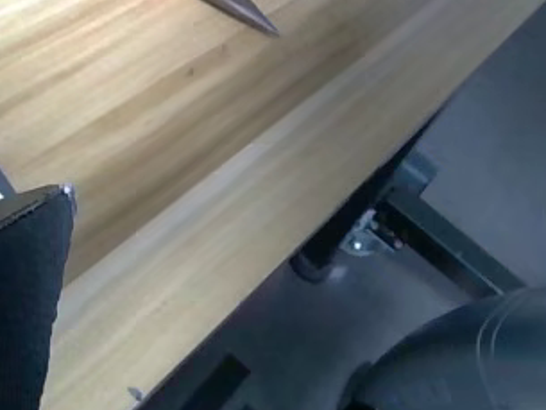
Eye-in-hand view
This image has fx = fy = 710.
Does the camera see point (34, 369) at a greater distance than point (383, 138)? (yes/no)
No
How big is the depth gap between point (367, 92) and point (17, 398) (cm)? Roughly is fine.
Just about 33 cm.
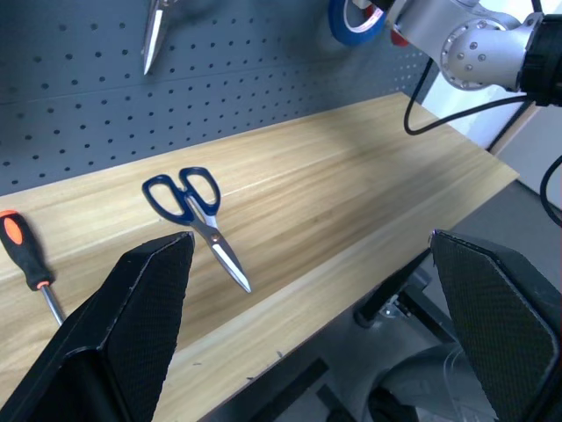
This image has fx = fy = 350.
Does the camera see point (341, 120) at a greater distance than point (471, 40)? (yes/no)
Yes
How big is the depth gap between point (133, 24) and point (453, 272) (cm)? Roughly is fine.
Just about 23 cm.
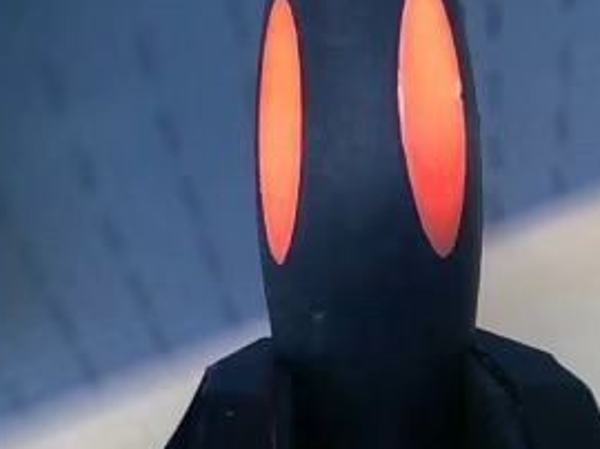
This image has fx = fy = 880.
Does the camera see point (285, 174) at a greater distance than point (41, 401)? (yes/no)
No
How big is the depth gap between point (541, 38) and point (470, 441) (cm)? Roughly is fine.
Just about 18 cm.
